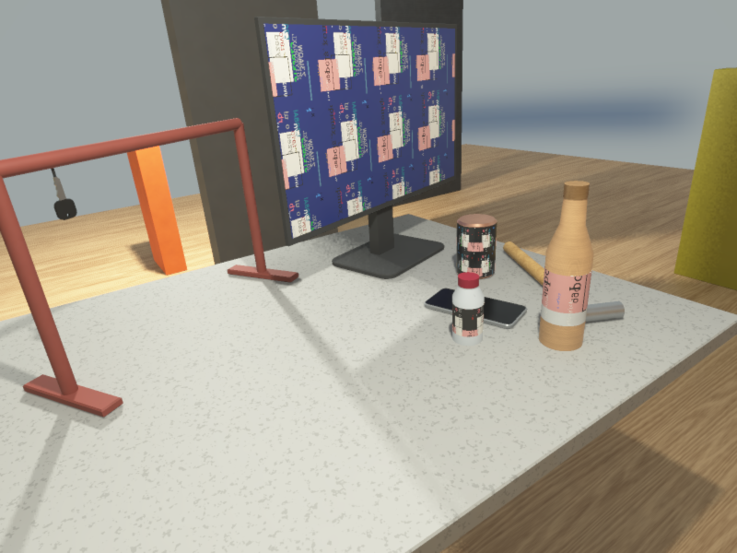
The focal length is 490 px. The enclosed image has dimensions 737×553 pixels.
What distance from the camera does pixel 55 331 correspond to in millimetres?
614

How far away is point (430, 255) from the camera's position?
3.420 ft

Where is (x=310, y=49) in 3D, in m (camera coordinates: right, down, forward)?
(-0.092, -0.364, 0.778)

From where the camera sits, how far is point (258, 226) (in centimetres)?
96.4

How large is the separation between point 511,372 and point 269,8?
1.898m

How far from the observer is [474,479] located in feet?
1.586

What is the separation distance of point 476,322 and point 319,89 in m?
0.459

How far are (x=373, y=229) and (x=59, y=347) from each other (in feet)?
2.008

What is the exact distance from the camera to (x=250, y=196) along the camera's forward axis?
3.070 feet

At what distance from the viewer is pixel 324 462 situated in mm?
518

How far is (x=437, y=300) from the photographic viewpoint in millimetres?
838

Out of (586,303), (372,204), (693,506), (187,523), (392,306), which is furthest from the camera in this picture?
(693,506)

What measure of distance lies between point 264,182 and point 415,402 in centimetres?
176.2

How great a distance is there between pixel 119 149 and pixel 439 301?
539mm

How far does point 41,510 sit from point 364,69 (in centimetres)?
79.4

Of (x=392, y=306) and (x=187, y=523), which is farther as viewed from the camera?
(x=392, y=306)

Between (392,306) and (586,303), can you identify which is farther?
(392,306)

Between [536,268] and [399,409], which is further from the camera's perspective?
[536,268]

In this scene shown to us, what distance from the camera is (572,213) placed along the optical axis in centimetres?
62.0

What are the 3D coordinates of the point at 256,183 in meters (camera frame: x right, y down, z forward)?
(-0.498, -0.412, 2.160)

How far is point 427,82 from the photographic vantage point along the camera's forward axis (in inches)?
41.04

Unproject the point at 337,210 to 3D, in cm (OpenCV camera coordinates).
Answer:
(-5.8, -12.3, 90.4)

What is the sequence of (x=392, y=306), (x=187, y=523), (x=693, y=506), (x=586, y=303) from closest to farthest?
(x=187, y=523)
(x=586, y=303)
(x=392, y=306)
(x=693, y=506)
